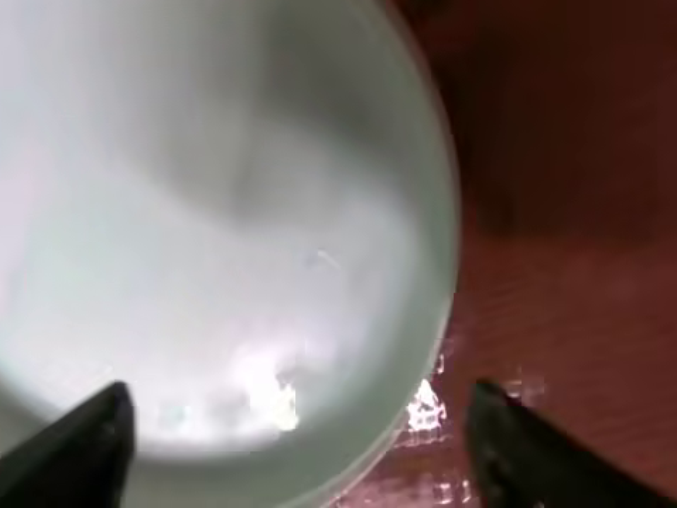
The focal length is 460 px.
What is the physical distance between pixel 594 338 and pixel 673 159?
0.05 metres

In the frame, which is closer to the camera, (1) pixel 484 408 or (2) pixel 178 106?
(1) pixel 484 408

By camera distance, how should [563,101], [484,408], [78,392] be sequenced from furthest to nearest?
[78,392] → [563,101] → [484,408]

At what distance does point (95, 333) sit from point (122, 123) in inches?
2.87

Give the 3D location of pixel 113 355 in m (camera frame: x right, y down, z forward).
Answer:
(-0.079, 0.036, 0.153)

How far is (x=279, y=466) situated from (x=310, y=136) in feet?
0.34

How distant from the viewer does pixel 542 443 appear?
73 mm

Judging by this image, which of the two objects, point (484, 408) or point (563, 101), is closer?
point (484, 408)

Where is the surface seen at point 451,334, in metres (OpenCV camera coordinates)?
(0.033, 0.024, 0.141)

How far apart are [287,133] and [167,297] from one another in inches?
2.60

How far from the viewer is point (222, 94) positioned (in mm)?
122

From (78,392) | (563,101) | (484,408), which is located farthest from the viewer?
(78,392)

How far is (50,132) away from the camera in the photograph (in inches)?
5.17

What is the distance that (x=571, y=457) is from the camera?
0.231ft

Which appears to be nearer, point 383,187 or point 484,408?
point 484,408

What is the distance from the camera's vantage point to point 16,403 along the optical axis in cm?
15.7

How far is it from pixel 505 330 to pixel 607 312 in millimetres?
26

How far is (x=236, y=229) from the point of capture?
13.4 cm

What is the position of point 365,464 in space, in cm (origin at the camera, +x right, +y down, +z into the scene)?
(0.8, 6.5, 14.2)

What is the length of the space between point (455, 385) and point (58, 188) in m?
0.14

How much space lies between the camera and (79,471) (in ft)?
0.23

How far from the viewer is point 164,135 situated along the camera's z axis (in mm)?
128

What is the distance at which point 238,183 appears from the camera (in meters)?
0.13
